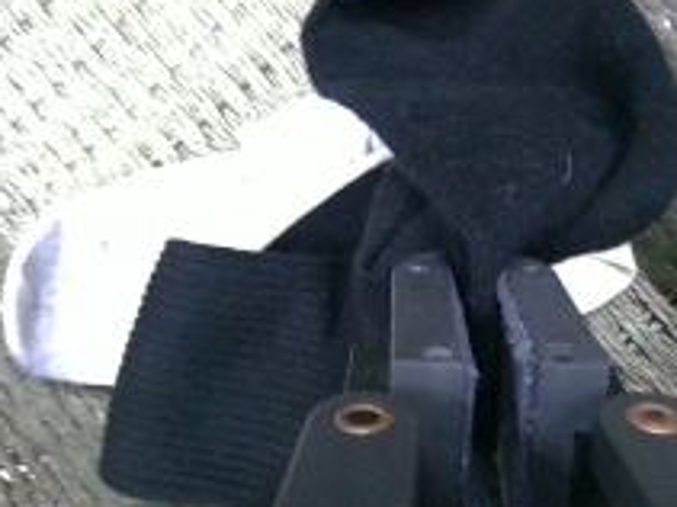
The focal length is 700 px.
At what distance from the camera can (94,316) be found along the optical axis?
0.246m

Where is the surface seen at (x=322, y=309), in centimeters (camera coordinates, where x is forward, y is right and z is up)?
(19.8, -0.4, -1.6)

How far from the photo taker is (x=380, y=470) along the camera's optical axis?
0.210ft

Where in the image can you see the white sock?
(158, 229)

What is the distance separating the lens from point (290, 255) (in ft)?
0.655

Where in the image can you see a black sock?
(498, 91)

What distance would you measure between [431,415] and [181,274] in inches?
5.24

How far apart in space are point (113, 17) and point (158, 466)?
15.9cm

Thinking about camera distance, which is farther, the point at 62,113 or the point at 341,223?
the point at 62,113

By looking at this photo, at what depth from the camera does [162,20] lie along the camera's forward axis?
257 millimetres

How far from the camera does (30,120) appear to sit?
0.864 ft

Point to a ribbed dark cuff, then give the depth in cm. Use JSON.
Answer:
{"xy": [210, 364], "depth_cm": 19.9}

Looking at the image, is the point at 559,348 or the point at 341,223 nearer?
the point at 559,348

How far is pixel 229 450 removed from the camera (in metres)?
0.197

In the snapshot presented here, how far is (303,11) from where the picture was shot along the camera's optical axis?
250 mm

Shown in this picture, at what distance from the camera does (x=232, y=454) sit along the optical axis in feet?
0.645

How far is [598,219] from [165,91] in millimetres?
180

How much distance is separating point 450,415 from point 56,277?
0.647ft

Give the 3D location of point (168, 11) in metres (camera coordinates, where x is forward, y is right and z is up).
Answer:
(0.257, -0.060, 0.086)

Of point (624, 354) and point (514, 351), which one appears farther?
point (624, 354)
